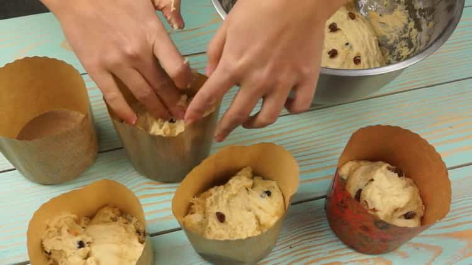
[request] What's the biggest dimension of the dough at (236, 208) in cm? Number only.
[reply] 7.7
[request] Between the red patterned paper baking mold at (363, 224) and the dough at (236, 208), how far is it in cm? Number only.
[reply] 9.3
